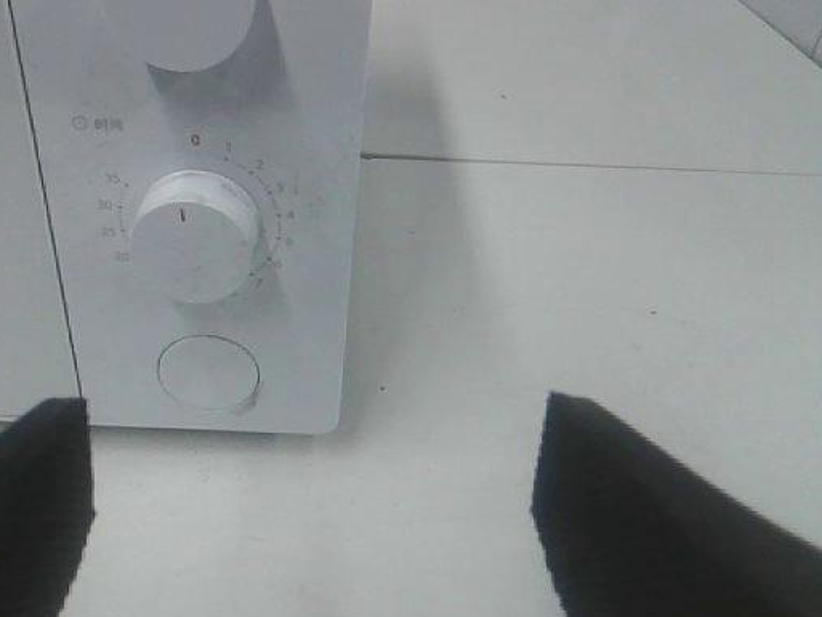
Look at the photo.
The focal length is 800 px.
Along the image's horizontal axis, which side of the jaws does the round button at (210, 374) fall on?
left
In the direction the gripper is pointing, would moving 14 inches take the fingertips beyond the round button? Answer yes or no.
yes
